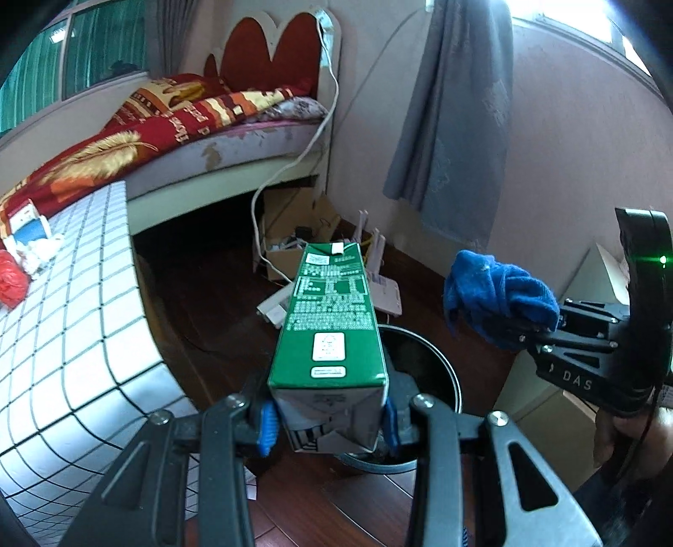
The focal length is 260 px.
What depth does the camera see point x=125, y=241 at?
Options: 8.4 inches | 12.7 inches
8.4 inches
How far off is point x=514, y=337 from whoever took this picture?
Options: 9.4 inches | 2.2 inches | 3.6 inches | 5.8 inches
5.8 inches
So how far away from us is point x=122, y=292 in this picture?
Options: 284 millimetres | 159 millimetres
159 millimetres
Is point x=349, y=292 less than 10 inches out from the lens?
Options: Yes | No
Yes
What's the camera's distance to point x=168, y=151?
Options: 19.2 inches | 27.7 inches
19.2 inches
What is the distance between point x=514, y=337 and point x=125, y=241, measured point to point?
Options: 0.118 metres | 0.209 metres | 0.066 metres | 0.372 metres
0.372 metres
